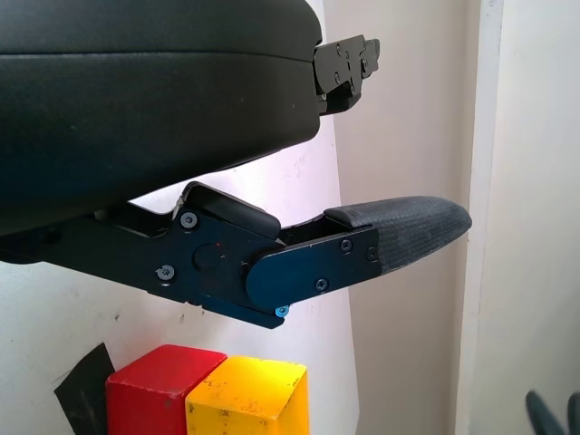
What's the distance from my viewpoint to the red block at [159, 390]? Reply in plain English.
The distance between the lens and the red block at [159, 390] is 145 mm.

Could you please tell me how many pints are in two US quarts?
Four US pints

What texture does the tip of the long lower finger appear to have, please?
Finely ridged or textured

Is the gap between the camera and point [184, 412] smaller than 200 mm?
Yes

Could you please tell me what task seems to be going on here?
Possibly handling coloured blocks

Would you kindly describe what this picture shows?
A dark robotic hand with jointed fingers is held above a red block and a yellow block on a pale surface, with a plain light-coloured wall area to the right.

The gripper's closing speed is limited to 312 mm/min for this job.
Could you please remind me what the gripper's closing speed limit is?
The gripper's closing speed limit is 312 mm/min.

